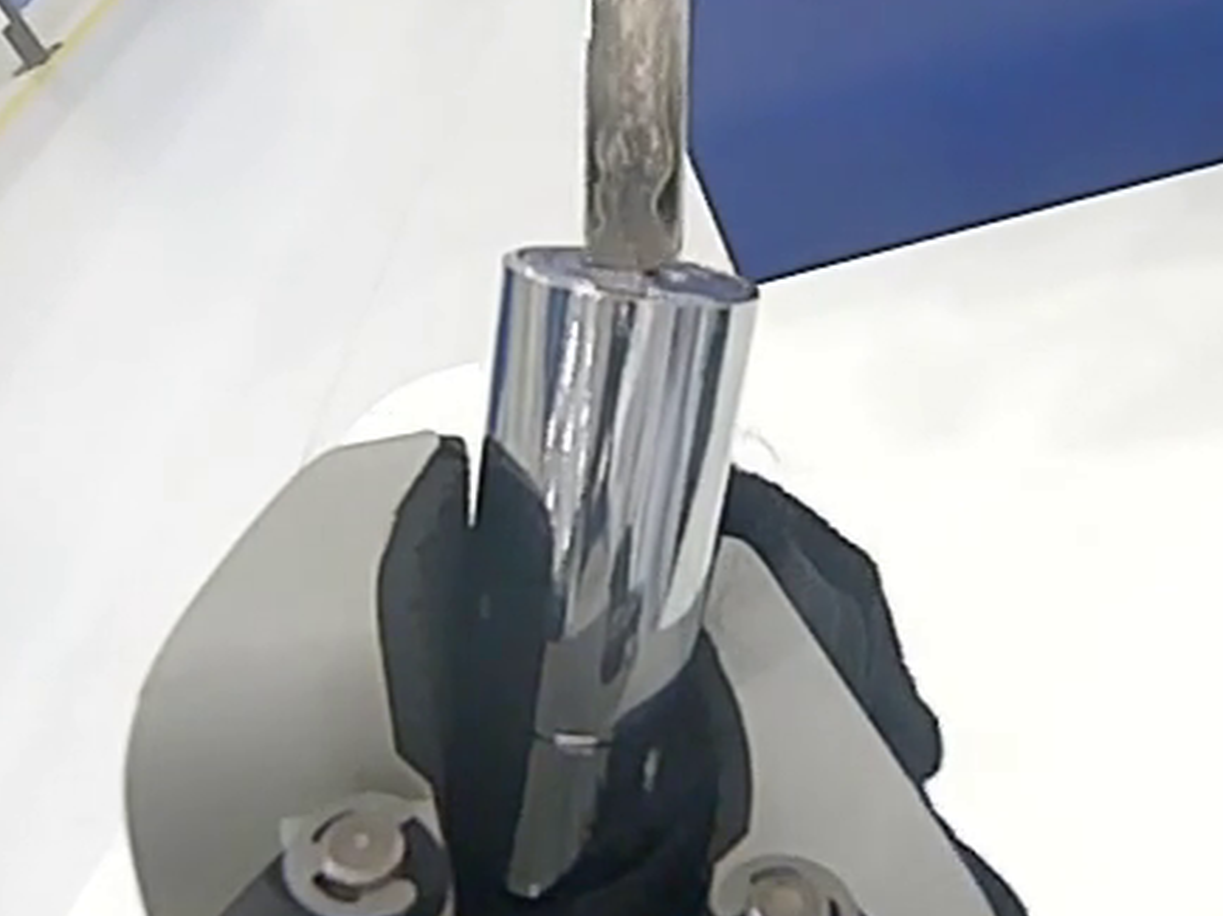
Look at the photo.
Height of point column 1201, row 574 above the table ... 0.000 m
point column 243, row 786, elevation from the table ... 0.291 m
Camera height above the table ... 0.348 m
